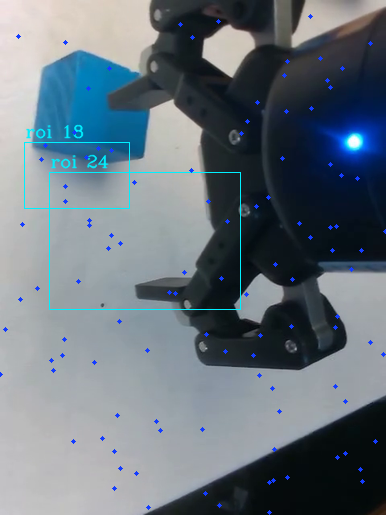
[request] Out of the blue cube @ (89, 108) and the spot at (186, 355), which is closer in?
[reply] Comparing how far the blue cube @ (89, 108) and the spot at (186, 355) are from the camera, the nearer is the blue cube @ (89, 108).
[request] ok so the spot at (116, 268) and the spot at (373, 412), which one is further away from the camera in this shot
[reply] Of the spot at (116, 268) and the spot at (373, 412), the more remote from the camera is the spot at (373, 412).
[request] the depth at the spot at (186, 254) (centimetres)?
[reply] The spot at (186, 254) lies at roughly 38.7 cm from the camera.
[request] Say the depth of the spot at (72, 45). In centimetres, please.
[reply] From the look of it, the spot at (72, 45) is 31.3 cm from the camera.
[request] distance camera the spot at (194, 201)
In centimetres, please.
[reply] In this image, the depth of the spot at (194, 201) is roughly 38.7 cm.
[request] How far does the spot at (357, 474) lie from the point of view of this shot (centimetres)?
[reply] The spot at (357, 474) is at a depth of 142.9 cm.
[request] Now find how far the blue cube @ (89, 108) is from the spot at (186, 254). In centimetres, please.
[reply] A string stretched from the spot at (186, 254) to the blue cube @ (89, 108) would measure 15.0 cm.
